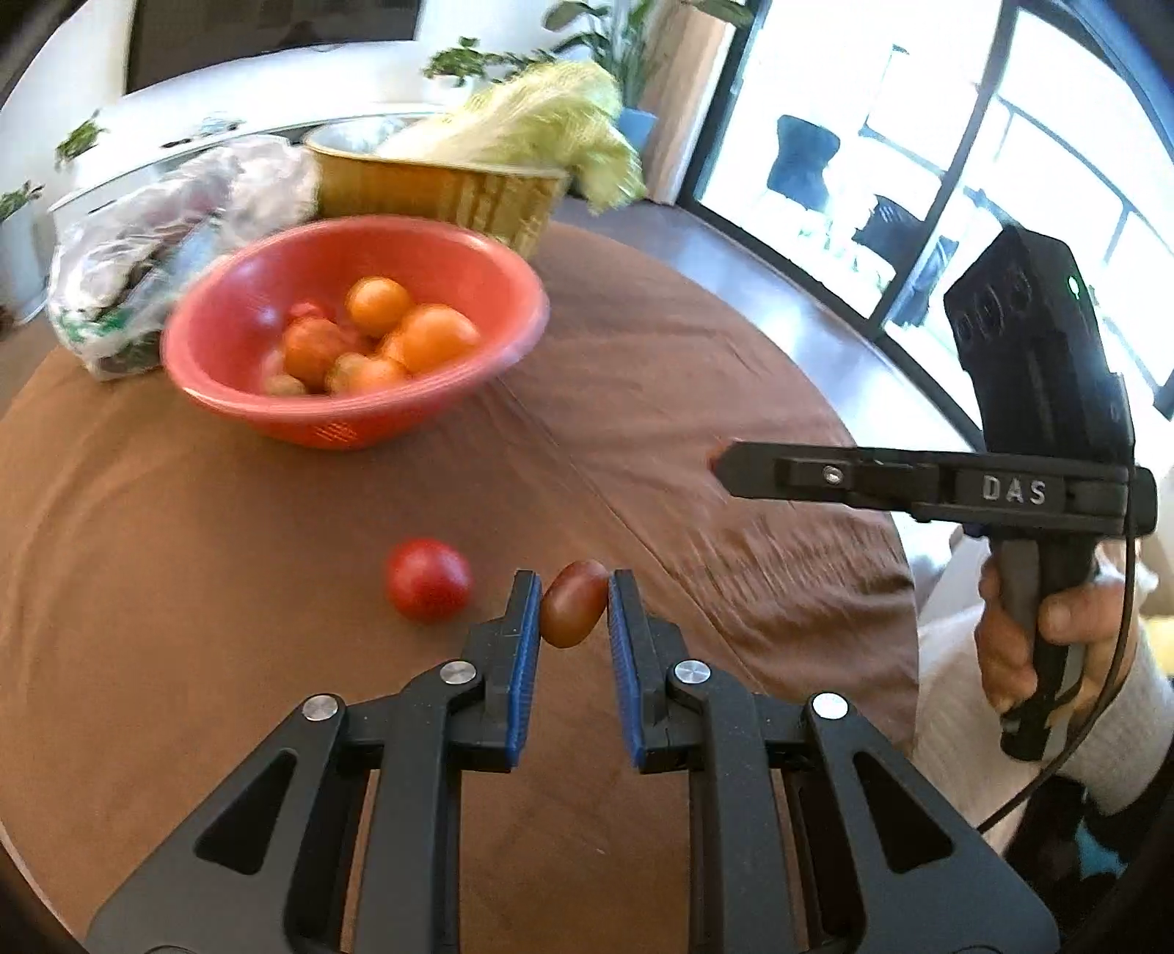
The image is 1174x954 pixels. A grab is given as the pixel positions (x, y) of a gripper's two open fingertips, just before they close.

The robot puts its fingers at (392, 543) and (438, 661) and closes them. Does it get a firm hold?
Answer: Yes

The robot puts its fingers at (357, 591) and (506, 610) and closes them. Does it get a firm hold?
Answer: Yes

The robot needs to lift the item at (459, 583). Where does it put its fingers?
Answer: [[362, 597], [498, 586]]

